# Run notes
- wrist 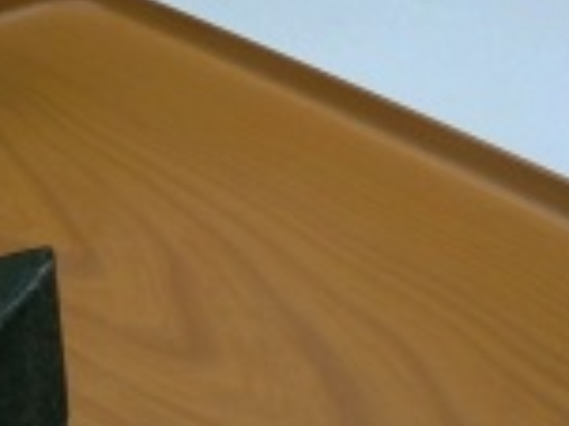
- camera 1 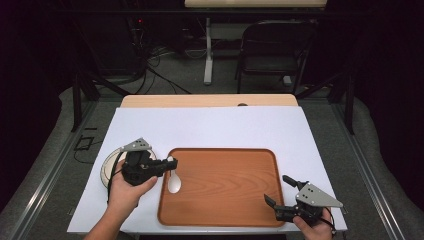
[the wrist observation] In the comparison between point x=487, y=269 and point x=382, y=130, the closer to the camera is point x=487, y=269.
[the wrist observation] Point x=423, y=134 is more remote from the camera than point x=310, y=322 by 3in.
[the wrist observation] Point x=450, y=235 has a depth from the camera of 11in.
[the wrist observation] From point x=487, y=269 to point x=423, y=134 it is 3in.
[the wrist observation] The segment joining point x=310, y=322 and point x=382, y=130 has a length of 5in.
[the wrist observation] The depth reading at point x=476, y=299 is 10in.
